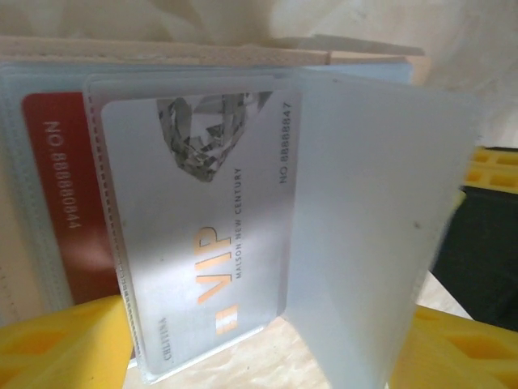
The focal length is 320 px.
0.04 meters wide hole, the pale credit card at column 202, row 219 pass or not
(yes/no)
no
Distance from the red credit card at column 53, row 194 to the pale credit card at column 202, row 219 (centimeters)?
about 4 centimeters
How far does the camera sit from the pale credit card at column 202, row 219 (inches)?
about 4 inches
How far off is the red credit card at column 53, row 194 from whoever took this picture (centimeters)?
about 8 centimeters
